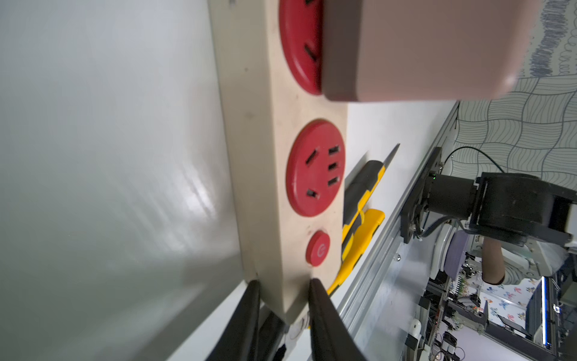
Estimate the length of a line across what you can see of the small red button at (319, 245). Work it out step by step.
Actual size ~ 1.4 cm
Edges: (310, 263), (326, 233)
Size in the image = sqrt((326 - 310)**2 + (263 - 233)**2) = 34 px
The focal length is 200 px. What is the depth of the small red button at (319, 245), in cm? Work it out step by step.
Depth = focal length * actual size / size in the image = 200 * 1.4 / 34 = 8.2 cm
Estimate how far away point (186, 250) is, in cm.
7.7
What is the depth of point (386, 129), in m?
0.195
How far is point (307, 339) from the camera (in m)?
0.160
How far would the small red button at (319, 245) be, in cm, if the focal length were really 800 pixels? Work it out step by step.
Depth = focal length * actual size / size in the image = 800 * 1.4 / 34 = 32.9 cm
